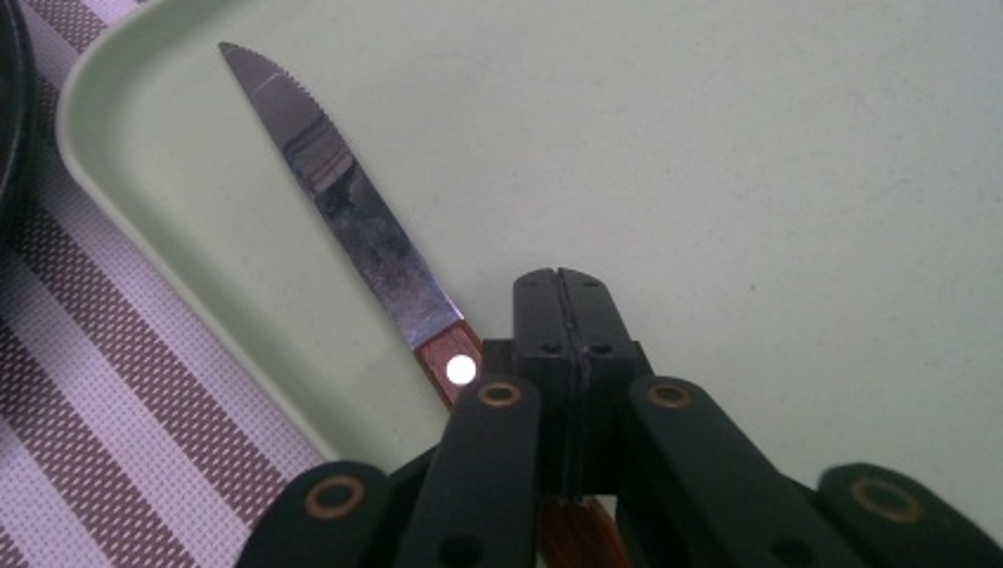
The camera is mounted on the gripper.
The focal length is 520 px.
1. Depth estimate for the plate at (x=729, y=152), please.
13.3 cm
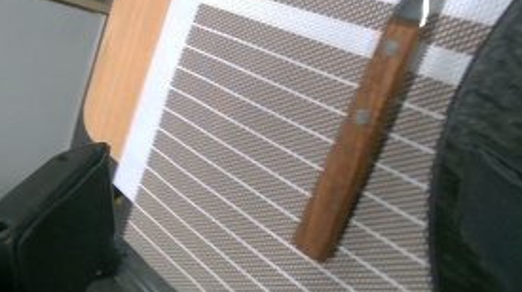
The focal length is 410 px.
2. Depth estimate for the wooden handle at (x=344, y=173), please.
15.9 cm
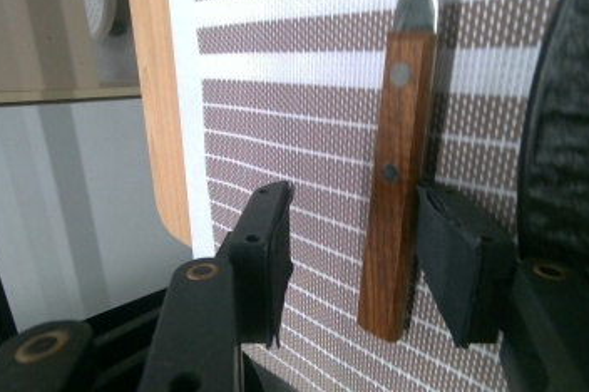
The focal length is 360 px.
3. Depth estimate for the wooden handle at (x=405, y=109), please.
8.7 cm
